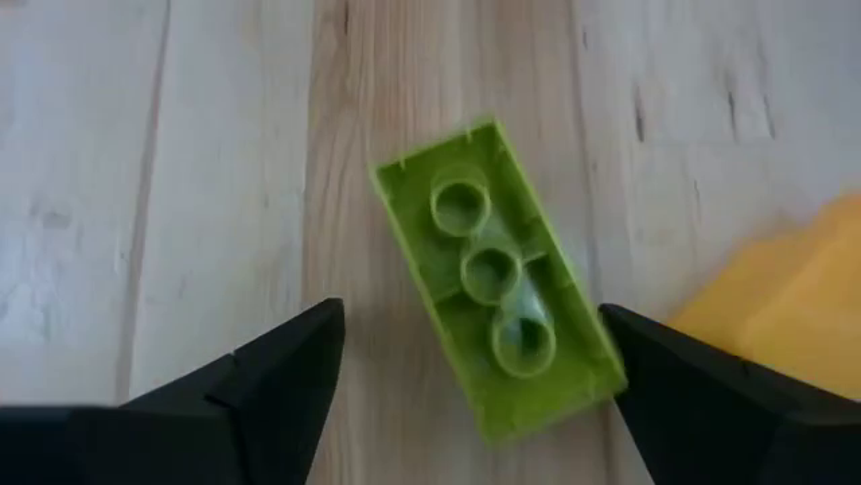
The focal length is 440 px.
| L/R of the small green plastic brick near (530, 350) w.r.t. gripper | right |
